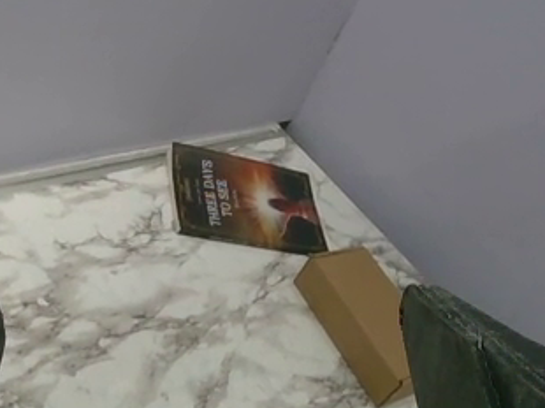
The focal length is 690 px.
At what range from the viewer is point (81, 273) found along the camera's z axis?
713 millimetres

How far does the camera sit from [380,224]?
1056mm

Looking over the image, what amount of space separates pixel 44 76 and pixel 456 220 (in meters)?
0.58

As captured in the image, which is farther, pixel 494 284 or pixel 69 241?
pixel 494 284

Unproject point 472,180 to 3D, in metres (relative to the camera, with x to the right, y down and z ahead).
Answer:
(0.268, -0.032, 0.945)

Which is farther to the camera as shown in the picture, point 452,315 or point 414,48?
point 414,48

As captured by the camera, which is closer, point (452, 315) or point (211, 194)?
point (452, 315)

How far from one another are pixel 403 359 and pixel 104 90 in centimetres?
45.3

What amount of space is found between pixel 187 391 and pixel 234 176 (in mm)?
338

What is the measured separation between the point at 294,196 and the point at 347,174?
15.8 cm

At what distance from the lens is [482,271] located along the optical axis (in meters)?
0.96

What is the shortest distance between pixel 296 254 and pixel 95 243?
26.2 cm

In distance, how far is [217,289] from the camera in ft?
2.57

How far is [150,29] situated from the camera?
0.77 metres

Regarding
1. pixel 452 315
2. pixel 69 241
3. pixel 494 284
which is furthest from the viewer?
pixel 494 284

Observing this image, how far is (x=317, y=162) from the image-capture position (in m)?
1.11

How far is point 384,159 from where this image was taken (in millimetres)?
1031

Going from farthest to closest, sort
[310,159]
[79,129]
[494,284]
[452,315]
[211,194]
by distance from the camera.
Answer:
[310,159] → [494,284] → [211,194] → [79,129] → [452,315]

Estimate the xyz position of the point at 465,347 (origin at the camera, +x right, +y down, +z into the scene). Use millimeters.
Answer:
(31, 23, 113)

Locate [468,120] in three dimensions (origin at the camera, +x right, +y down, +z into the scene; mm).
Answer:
(260, -111, 933)

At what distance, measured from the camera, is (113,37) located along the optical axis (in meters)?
0.74

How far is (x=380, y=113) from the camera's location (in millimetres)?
1022

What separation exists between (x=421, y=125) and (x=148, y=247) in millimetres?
432
